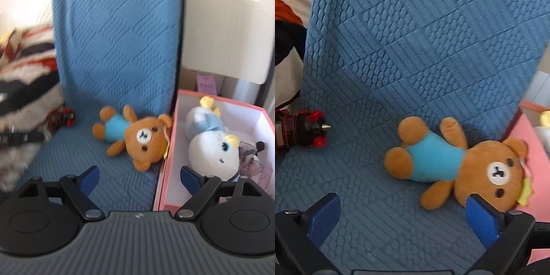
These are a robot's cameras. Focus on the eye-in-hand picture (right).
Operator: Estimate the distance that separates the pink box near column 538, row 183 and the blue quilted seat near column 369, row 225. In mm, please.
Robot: 259
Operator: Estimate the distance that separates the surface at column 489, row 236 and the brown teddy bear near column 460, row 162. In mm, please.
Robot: 298
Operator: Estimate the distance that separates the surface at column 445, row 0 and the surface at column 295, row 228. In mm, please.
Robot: 369
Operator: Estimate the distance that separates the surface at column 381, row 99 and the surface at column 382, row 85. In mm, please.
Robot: 26
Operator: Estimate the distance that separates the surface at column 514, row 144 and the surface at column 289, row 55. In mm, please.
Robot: 388
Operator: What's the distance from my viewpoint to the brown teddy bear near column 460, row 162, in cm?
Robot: 40.6
